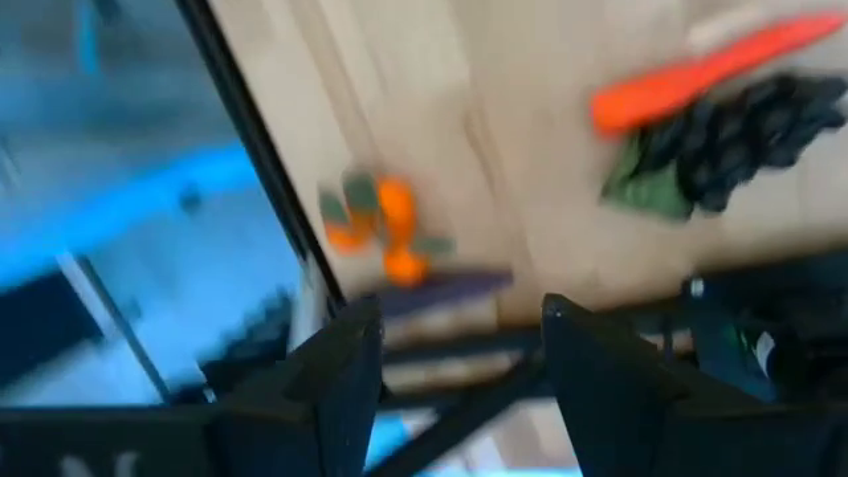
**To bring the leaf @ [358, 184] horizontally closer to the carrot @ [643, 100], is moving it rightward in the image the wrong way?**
no

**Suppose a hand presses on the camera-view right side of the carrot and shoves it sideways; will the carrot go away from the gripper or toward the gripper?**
toward the gripper

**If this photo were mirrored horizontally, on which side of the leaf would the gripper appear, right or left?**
left

